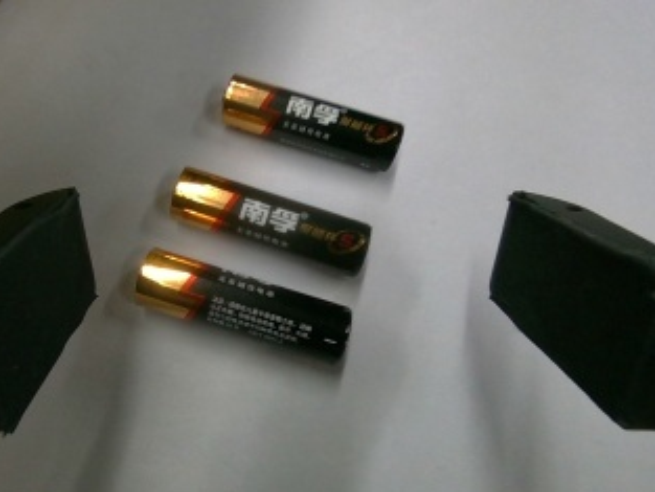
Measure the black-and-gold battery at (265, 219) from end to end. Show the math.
True span: about 4.9 cm
Edges: (174, 190), (365, 251)
Span in pixels = sqrt((365 - 174)^2 + (251 - 190)^2) = 201 px
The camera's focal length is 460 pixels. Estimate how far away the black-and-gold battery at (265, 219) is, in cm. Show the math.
Distance from the camera = focal length * true span / span in pixels = 460 * 4.9 / 201 = 11.2 cm
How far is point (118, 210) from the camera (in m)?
0.119
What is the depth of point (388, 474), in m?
0.102
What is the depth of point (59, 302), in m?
0.081
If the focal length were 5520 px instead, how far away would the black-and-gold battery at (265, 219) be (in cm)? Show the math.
Distance from the camera = focal length * true span / span in pixels = 5520 * 4.9 / 201 = 134.6 cm
